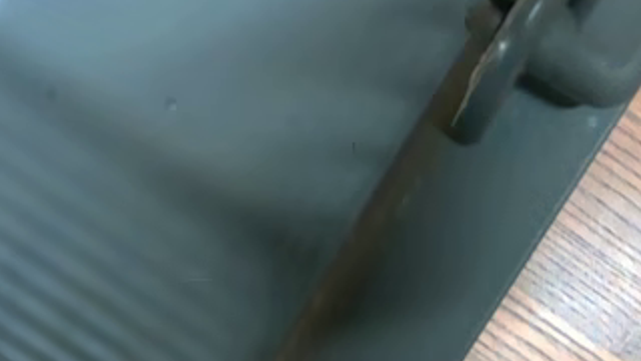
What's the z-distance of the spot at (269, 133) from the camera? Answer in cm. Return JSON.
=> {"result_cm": 32.2}
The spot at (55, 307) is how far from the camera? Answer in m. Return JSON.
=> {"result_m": 0.341}
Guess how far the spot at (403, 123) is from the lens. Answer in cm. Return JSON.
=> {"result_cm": 30.9}
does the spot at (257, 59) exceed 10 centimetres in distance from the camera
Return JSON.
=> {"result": true}
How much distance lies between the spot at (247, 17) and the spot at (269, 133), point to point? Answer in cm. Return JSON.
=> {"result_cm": 5.6}
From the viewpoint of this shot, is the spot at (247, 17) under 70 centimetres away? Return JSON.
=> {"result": true}
